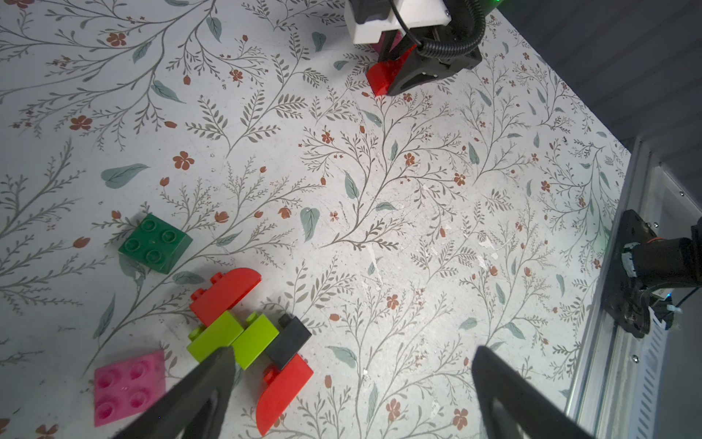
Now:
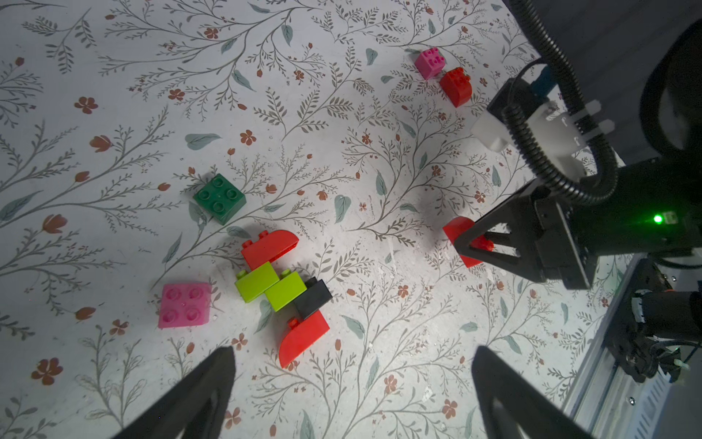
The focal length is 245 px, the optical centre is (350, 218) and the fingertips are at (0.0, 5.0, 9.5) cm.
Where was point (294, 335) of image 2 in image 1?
[272, 391]
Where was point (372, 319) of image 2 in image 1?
[363, 342]
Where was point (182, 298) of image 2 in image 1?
[122, 381]
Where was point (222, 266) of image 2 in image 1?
[173, 323]
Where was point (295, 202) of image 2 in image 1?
[253, 227]
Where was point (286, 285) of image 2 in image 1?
[254, 334]
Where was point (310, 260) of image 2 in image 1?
[281, 291]
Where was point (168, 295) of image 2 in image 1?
[102, 381]
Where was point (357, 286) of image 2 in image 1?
[340, 309]
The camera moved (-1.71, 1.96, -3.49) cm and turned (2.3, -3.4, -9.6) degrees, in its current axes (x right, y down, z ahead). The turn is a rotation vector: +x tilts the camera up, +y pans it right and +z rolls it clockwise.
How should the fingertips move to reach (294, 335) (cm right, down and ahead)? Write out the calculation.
Same point in image 1: (272, 391)
Lens distortion: small
Corrected for the turn = (272, 391) rotated by (-2.3, 3.4, 9.6) degrees = (257, 388)
Parallax in y = 388 - 335 = 53 px
Pixels from centre = 388 - 218 = 170 px
Depth = (focal length * move down - pixels from centre * move ahead) / parallax = (245 * 1.96 - 170 * (-3.49)) / 53 = (480.2 - (-593.3)) / 53 = 1073.5 / 53 = 20.3 cm
Right of the camera ≈ -4.6 cm
Down from the camera ≈ 9.0 cm
Offset = (right, down, depth) - fingertips = (-4.6, 9.0, 20.3) - (0.0, 5.0, 9.5) = (-4.6, 4.0, 10.8) cm
Between the fingers? no
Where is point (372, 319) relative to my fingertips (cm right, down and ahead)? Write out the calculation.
Same point in image 1: (363, 342)
Lens distortion: small
Corrected for the turn = (363, 342) rotated by (-2.3, 3.4, 9.6) degrees = (356, 357)
Parallax in y = 357 - 319 = 38 px
Pixels from centre = 357 - 218 = 139 px
Depth = (focal length * move down - pixels from centre * move ahead) / parallax = (245 * 1.96 - 139 * (-3.49)) / 38 = (480.2 - (-485.11)) / 38 = 965.31 / 38 = 25.4 cm
Right of the camera ≈ 2.3 cm
Down from the camera ≈ 9.8 cm
Offset = (right, down, depth) - fingertips = (2.3, 9.8, 25.4) - (0.0, 5.0, 9.5) = (2.3, 4.8, 15.9) cm
Between the fingers? no
